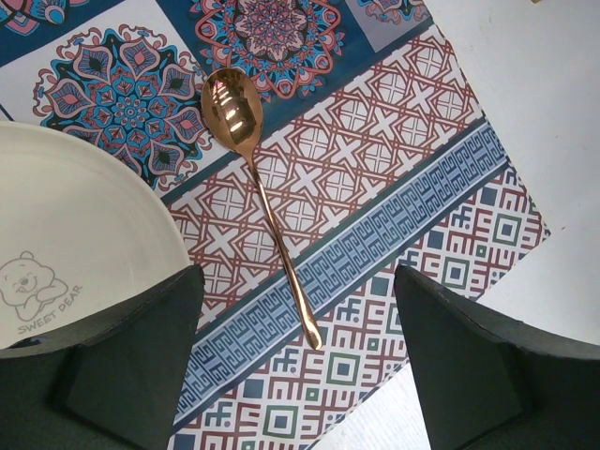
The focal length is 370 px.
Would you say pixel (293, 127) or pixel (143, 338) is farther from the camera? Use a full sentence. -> Of the two, pixel (293, 127) and pixel (143, 338), the farther is pixel (293, 127).
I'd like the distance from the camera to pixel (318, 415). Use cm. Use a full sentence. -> From the look of it, pixel (318, 415) is 29.4 cm from the camera.
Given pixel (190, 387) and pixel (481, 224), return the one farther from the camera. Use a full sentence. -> Between pixel (190, 387) and pixel (481, 224), the more distant from the lens is pixel (481, 224).
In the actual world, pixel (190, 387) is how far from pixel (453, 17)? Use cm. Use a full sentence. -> The 3D distance between pixel (190, 387) and pixel (453, 17) comes to 35.2 cm.
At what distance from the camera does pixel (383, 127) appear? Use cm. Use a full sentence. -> From the viewpoint of this photo, pixel (383, 127) is 28.8 cm away.
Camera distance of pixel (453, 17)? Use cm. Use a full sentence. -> Pixel (453, 17) lies at roughly 29.4 cm from the camera.
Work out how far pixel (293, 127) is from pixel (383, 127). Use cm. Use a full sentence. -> The real-world distance between pixel (293, 127) and pixel (383, 127) is approximately 7.3 cm.
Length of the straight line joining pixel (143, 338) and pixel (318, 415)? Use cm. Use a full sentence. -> The distance separating pixel (143, 338) and pixel (318, 415) is roughly 23.9 cm.
